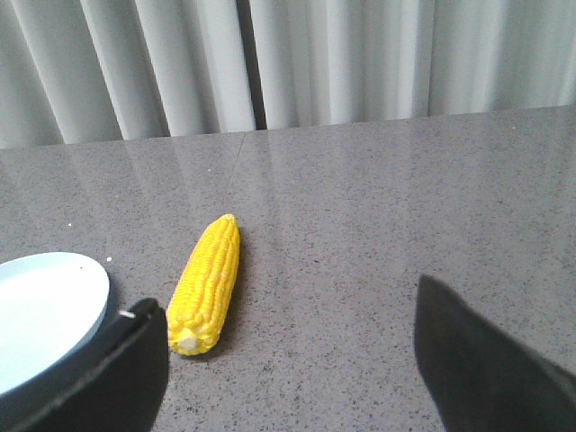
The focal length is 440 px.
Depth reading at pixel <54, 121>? 807 mm.
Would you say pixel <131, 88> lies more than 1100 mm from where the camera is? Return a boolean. False
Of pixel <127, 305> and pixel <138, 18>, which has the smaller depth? Pixel <127, 305>.
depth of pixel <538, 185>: 531 mm.
